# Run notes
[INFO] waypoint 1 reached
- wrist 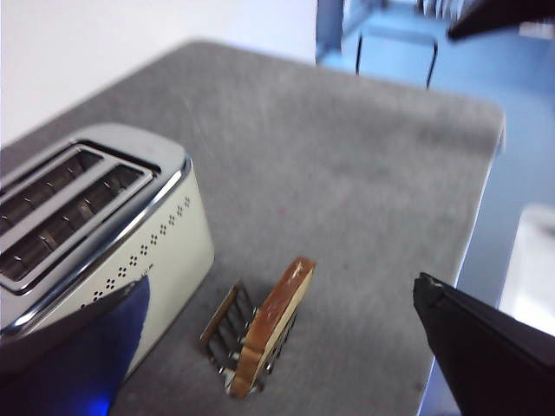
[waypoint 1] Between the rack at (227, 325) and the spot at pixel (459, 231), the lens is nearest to the rack at (227, 325).
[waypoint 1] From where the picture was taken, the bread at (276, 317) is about 0.307 m away.
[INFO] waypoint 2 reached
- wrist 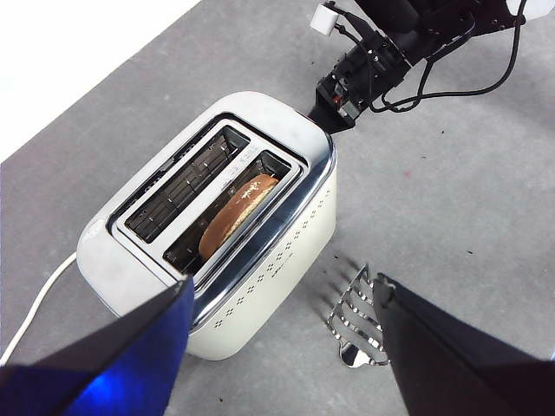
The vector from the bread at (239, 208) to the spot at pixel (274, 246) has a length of 0.049 m.
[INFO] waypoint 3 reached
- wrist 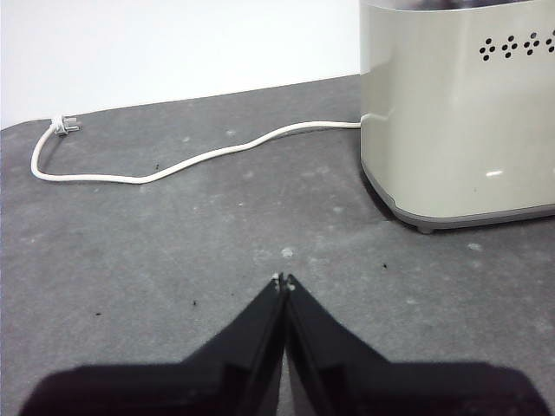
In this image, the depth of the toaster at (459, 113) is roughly 0.254 m.
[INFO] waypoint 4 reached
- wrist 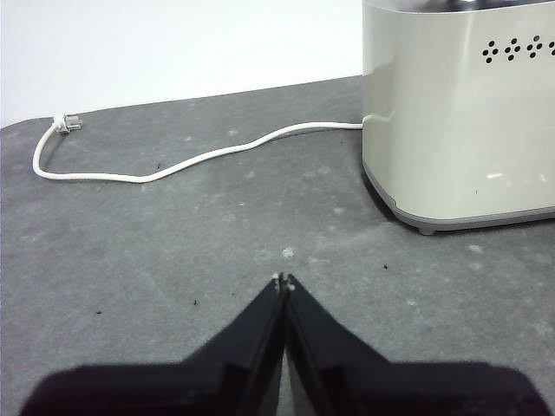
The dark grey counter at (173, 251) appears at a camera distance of 0.345 m.
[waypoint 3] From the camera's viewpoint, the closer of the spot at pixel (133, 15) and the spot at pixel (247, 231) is the spot at pixel (247, 231).
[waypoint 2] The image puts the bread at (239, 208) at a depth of 0.359 m.
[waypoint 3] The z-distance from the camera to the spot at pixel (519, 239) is 0.306 m.
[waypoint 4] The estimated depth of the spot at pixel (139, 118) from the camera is 0.660 m.
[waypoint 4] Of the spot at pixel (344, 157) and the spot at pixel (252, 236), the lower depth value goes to the spot at pixel (252, 236).
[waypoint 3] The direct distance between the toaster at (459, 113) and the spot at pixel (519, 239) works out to 0.122 m.
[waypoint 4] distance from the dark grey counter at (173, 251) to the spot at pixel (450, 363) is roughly 0.311 m
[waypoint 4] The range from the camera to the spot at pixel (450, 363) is 0.058 m.
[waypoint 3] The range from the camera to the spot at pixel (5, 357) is 0.269 m.
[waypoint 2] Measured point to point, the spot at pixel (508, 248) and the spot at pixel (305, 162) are 0.295 m apart.
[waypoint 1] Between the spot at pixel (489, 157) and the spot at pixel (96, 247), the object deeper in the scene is the spot at pixel (489, 157).
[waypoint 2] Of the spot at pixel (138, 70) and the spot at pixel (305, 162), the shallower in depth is the spot at pixel (305, 162).
